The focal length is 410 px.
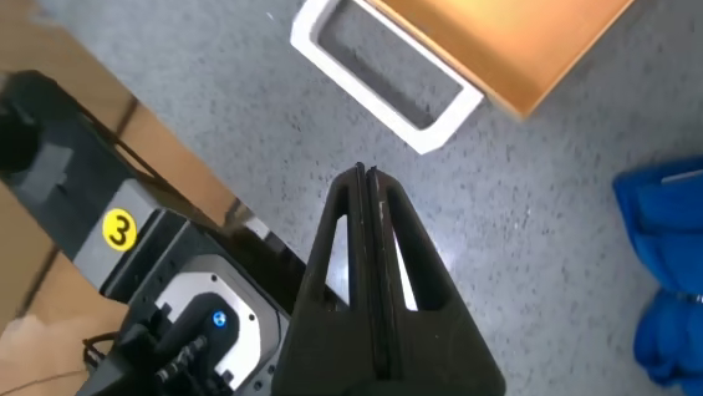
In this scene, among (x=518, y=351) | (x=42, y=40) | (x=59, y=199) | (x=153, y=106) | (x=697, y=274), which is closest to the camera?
(x=697, y=274)

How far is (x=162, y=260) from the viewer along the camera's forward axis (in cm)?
46.6

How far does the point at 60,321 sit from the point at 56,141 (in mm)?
1609

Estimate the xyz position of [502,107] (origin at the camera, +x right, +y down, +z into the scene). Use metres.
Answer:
(0.109, -0.066, 0.300)

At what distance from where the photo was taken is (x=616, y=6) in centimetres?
26.8

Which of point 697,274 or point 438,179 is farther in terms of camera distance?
point 438,179

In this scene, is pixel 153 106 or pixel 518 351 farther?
pixel 153 106

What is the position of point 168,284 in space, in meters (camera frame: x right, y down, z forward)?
(-0.216, 0.102, 0.464)

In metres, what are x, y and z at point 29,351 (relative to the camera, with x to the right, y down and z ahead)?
(-1.459, 0.695, 1.737)

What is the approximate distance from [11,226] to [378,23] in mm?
1513

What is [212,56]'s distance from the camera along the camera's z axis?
370 mm

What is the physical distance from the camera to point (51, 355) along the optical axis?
5.565ft

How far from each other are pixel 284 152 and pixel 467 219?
16.5 centimetres

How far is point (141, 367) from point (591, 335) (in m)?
0.432

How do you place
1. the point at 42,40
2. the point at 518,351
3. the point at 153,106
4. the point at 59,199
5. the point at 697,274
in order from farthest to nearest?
the point at 42,40 → the point at 59,199 → the point at 153,106 → the point at 518,351 → the point at 697,274

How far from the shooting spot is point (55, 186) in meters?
0.474

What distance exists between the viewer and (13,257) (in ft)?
4.526

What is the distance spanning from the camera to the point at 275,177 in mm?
364

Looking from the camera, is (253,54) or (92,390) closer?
(253,54)

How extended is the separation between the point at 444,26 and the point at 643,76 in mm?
135

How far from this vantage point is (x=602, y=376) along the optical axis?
0.299 m

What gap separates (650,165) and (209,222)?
1.400 ft

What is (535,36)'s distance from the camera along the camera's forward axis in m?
0.285
